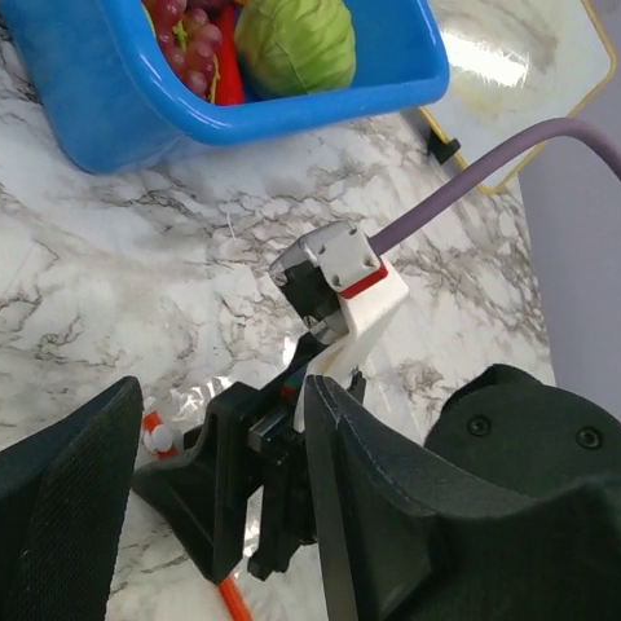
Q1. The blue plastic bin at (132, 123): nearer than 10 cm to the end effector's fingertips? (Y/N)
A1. N

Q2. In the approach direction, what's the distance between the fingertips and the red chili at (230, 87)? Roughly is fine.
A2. 30 cm

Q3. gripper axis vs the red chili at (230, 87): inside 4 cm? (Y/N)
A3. N

